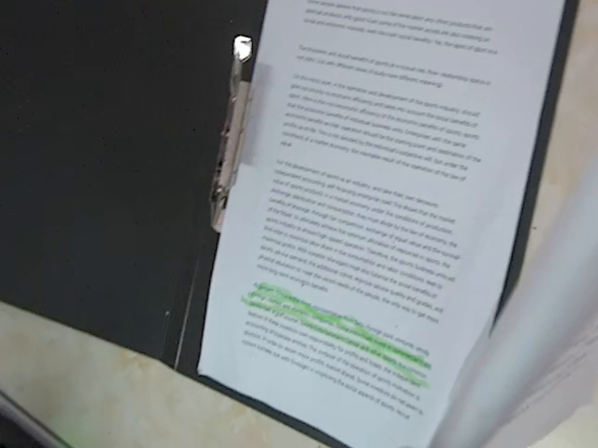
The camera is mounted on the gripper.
Along the camera's viewing axis, the spot at (x=116, y=387) is 55 cm out.
Depth comparison of the spot at (x=323, y=130) and the spot at (x=131, y=232): the farther is the spot at (x=131, y=232).
Taking depth into account, the spot at (x=131, y=232) and the spot at (x=116, y=387) are 12 cm apart.
The depth of the spot at (x=544, y=24) is 34 cm.
From the viewpoint of this photo, the spot at (x=248, y=436) is 48 cm away.
The estimated depth of the spot at (x=237, y=397) from the camera is 48 cm.
The picture puts the spot at (x=71, y=26) at a depth of 52 cm.
